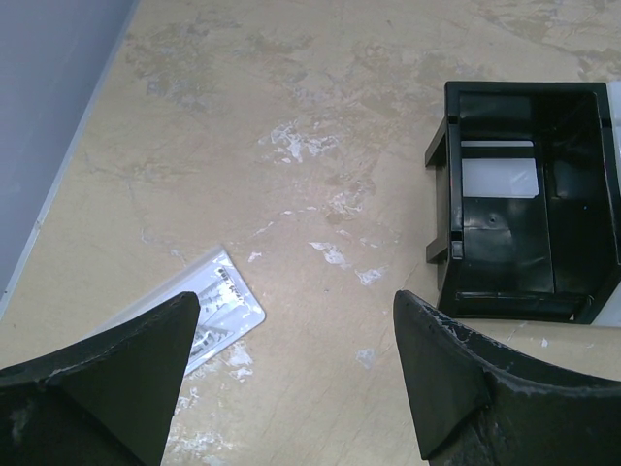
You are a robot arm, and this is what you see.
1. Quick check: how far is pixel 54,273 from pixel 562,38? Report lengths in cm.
55.5 cm
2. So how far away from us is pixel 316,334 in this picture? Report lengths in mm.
331 mm
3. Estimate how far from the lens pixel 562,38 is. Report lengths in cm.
37.9 cm
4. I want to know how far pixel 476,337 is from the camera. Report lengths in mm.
95 mm
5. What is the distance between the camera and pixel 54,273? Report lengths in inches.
14.2 in
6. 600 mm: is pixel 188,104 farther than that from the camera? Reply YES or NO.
NO
